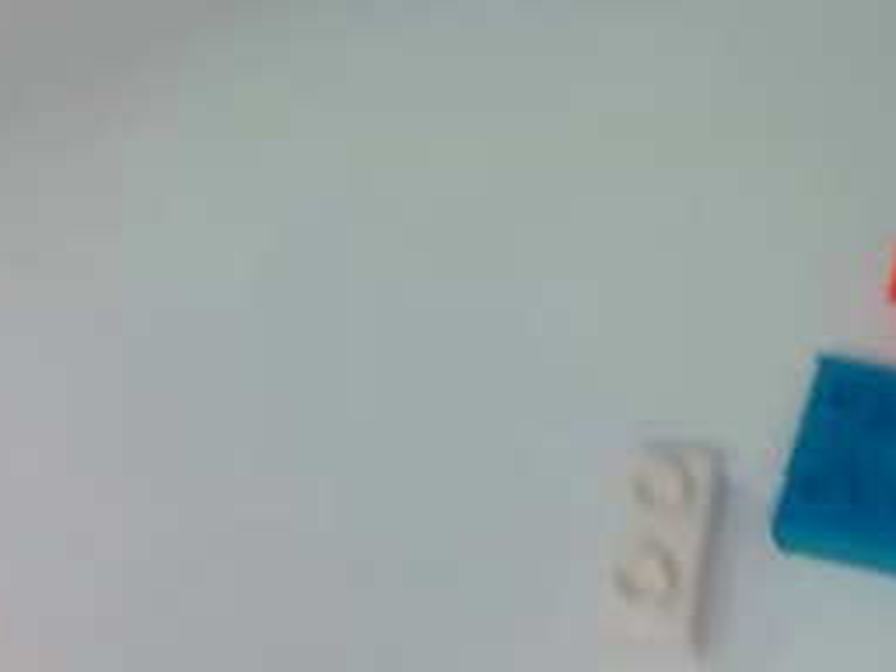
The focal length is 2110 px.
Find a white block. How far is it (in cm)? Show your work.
Pixel: (652, 596)
Opposite edges: (647, 651), (676, 447)
Size in pixels = √((676 − 647)² + (651 − 447)²) = 206 px
Real size ≈ 3.4 cm
Depth = focal length × real size ÷ size in pixels = 2110 × 3.4 ÷ 206 = 34.8 cm
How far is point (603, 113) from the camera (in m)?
0.39
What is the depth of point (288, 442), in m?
0.37
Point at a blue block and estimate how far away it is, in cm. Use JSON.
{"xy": [894, 467], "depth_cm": 32.9}
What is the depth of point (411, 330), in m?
0.38
